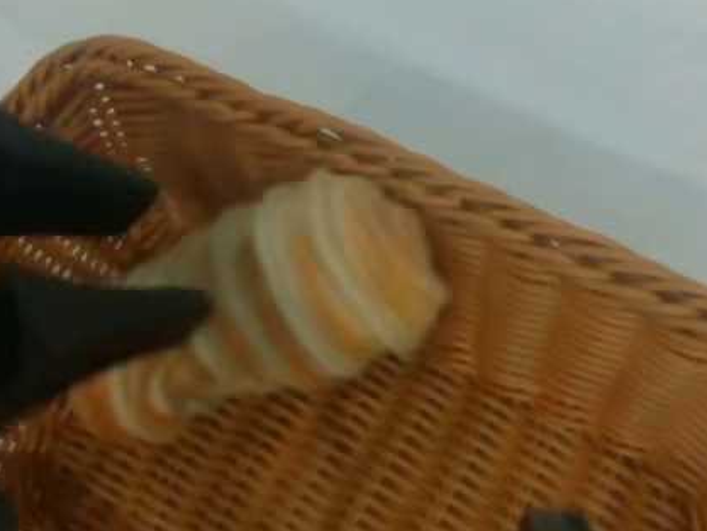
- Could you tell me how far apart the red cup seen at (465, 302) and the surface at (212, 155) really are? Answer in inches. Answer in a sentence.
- I don't see the red cup anywhere in the frame.
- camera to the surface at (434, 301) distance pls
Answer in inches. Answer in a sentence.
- In this image, the depth of the surface at (434, 301) is roughly 12.5 inches.
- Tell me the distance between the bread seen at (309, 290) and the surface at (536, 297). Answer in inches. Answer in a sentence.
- The bread seen at (309, 290) and the surface at (536, 297) sit about 2.7 inches from each other.
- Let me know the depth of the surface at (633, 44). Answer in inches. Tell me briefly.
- The depth at the surface at (633, 44) is 15.9 inches.
